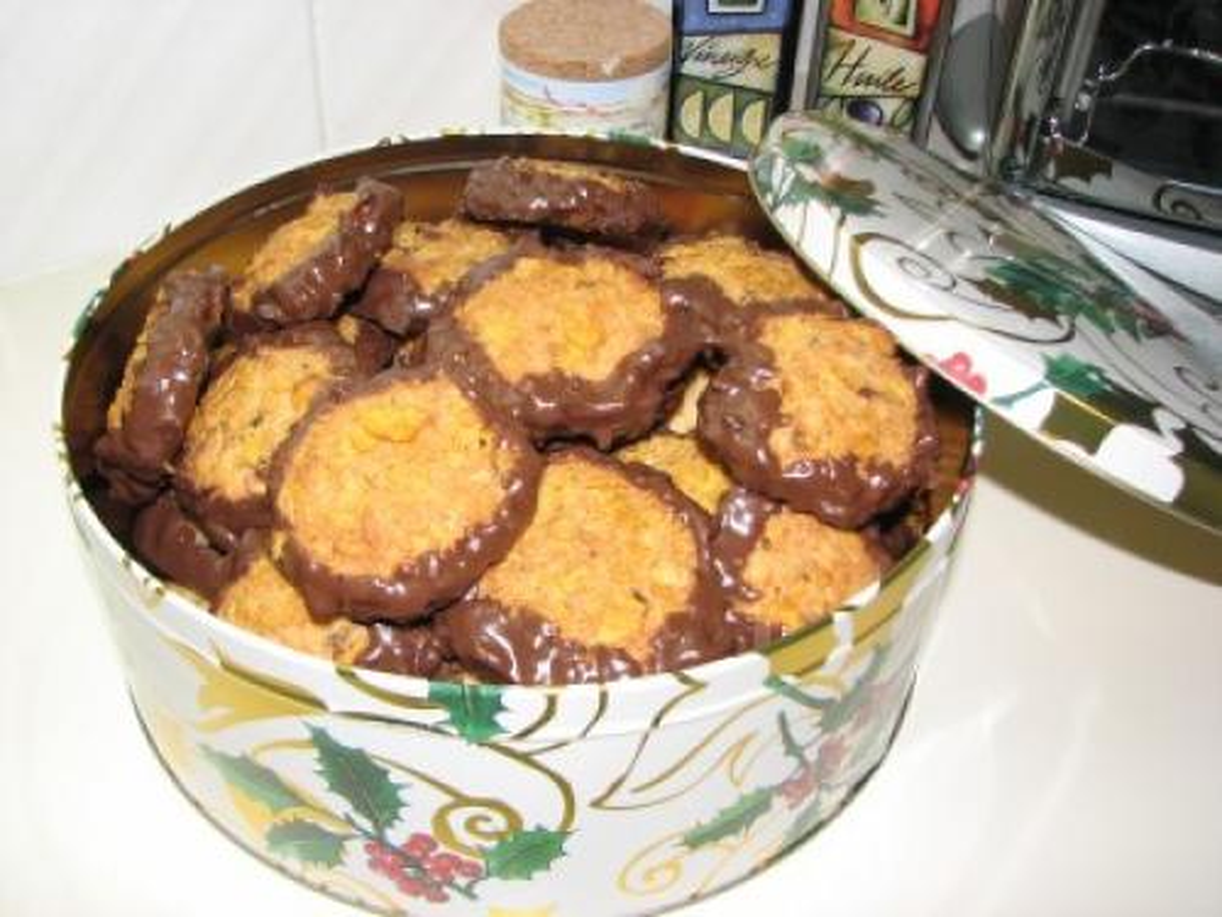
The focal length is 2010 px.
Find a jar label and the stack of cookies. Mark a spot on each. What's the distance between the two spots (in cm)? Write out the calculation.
Jar label: pixel (585, 101), depth: about 66.0 cm
Stack of cookies: pixel (512, 438), depth: about 45.9 cm
Difference across the image: about 11.4 cm
Depth difference = 66.0 - 45.9 = 20.1 cm
Total distance = sqrt(difference across the image^2 + depth difference^2) = sqrt(11.4^2 + 20.1^2) = 23.1 cm
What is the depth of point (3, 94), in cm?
63.2
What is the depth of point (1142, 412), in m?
0.46
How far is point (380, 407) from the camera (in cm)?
46.2
